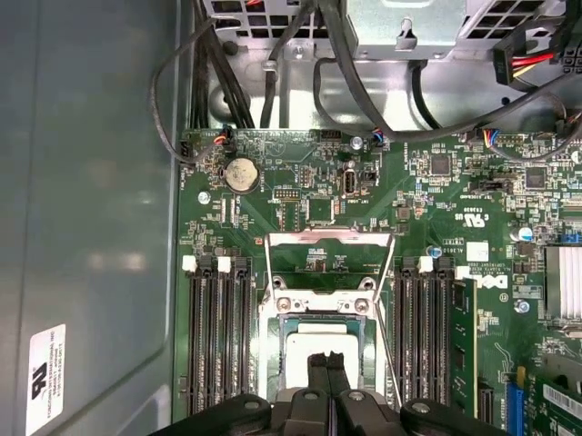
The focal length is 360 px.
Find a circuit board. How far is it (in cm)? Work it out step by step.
Pixel: (471, 220)
Edges: (177, 274), (548, 286)
Span in the image = sqrt((548 - 177)**2 + (286 - 274)**2) = 371 px
True span ~ 22.6 cm
Depth = focal length * true span / span in the image = 360 * 22.6 / 371 = 21.9 cm
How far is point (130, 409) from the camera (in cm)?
17.0
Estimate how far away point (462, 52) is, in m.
0.241
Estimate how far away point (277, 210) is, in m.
0.224
